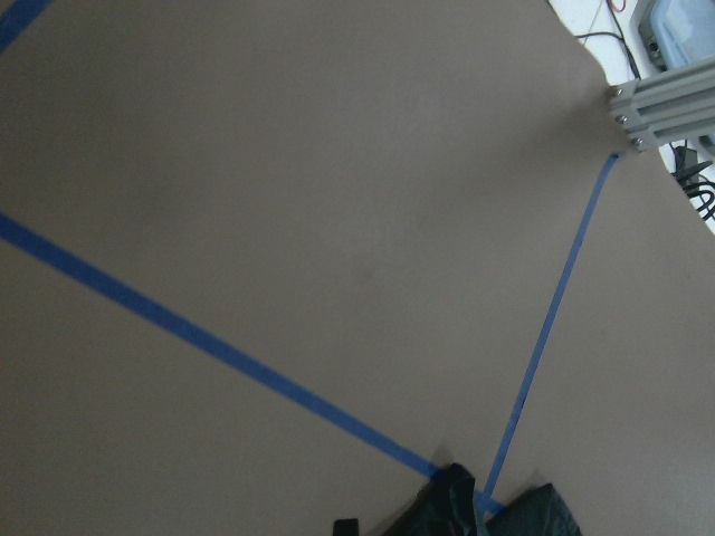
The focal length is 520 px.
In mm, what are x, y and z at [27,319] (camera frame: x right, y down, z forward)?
(-150, 22, 234)

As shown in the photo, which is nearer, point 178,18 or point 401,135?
point 178,18

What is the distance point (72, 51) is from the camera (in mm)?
249

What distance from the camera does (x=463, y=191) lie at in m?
0.384

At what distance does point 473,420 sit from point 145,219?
0.861 feet

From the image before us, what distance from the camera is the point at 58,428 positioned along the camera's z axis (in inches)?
9.39

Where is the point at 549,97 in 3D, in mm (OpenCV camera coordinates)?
(164, -149, 447)

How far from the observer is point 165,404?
0.869 ft

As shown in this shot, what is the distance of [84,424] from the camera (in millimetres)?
244

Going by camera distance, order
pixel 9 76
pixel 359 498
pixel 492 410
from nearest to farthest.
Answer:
1. pixel 9 76
2. pixel 359 498
3. pixel 492 410

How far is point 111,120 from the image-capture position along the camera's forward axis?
10.13 inches

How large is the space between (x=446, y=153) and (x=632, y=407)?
0.312 metres

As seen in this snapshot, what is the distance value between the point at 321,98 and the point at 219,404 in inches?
7.55

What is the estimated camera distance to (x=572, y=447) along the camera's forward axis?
0.441m

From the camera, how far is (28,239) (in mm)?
236

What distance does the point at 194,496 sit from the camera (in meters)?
0.271

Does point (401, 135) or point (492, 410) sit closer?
point (401, 135)

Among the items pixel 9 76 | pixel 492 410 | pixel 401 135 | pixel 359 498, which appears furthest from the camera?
pixel 492 410

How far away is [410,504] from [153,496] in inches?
6.62

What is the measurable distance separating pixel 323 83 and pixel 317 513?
0.859 ft

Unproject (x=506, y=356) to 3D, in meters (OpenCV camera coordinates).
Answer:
(0.115, 0.066, 0.402)

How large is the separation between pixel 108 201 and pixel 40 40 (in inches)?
3.13

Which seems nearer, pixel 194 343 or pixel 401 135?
pixel 194 343
